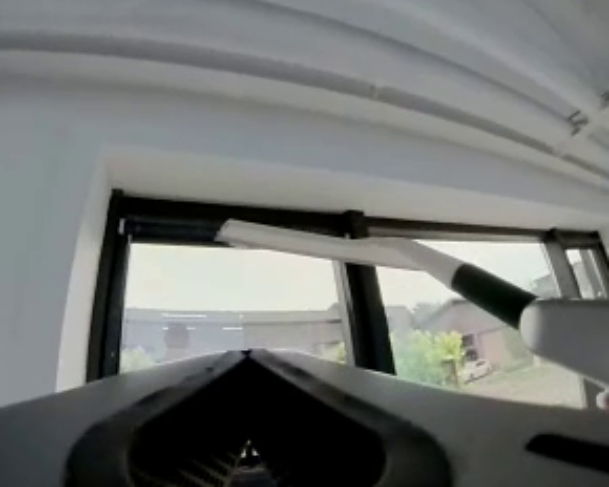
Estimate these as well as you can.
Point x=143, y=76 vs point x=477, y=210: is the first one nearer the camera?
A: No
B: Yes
B: Yes
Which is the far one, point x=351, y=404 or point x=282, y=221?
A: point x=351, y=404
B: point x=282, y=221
B: point x=282, y=221
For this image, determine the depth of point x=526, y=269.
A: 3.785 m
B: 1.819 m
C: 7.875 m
B: 1.819 m
